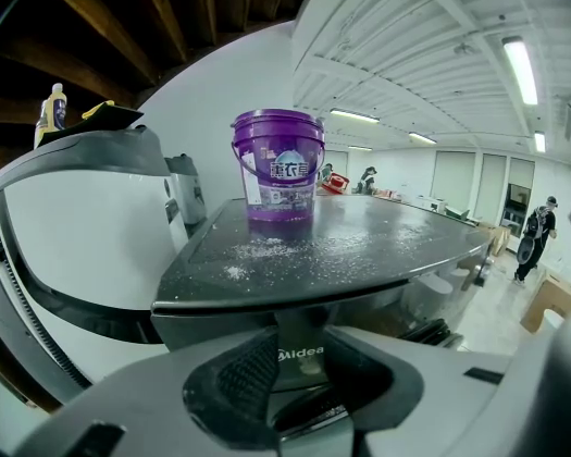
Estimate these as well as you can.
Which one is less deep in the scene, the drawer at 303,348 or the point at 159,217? The drawer at 303,348
